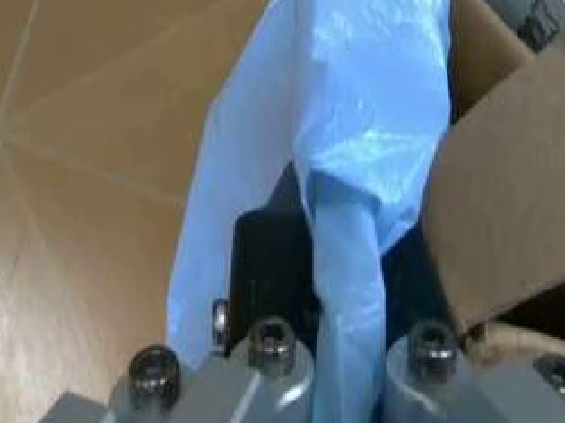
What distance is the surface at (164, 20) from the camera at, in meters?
0.510
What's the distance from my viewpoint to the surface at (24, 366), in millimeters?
418
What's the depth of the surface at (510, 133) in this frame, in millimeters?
116
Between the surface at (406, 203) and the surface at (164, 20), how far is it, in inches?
17.7
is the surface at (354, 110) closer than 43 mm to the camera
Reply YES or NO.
NO
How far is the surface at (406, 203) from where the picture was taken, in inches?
3.8
